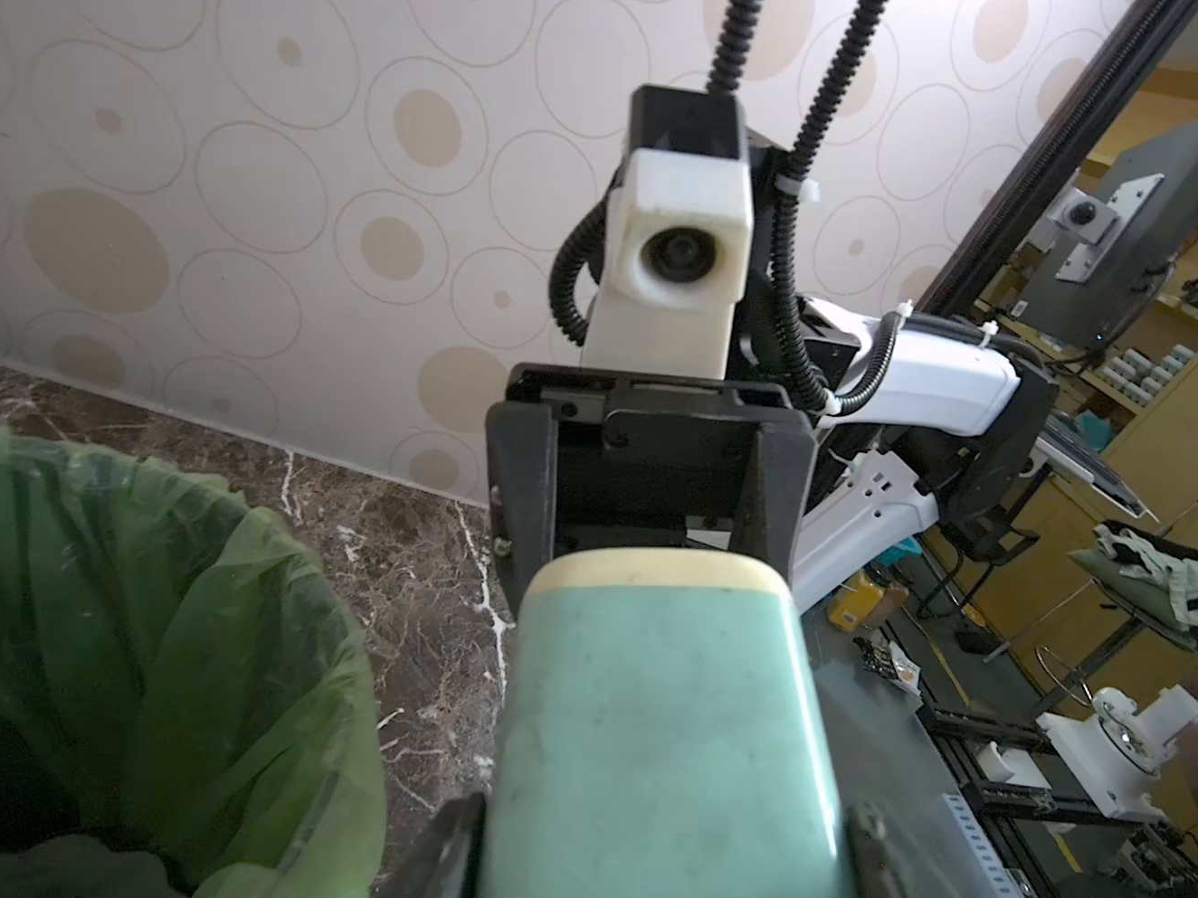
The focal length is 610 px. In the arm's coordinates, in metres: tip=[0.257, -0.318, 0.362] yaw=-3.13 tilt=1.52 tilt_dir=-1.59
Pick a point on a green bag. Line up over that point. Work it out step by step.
Green bag: pixel (81, 644)
Going straight down, the gripper lands at: (663, 826)
Offset right in the picture ≈ -0.166 m
Offset up in the picture ≈ 0.118 m
Picture right, in the arm's axes = (cos(yaw), sin(yaw)) = (cos(-3.13), sin(-3.13)) = (-1.000, -0.012)
Picture up, in the arm's axes = (-sin(yaw), cos(yaw)) = (0.012, -1.000)
Move = offset right × picture right + offset up × picture up = -0.166 × (-1.000, -0.012) + 0.118 × (0.012, -1.000) = (0.167, -0.116) m
Target = tip + move = (0.257, -0.318) + (0.167, -0.116) = (0.424, -0.434) m
Distance to move = √(0.167² + (-0.116)²) = 0.203 m
Lined up already (within 0.02 m)? 0.203 ≥ 0.02, so no
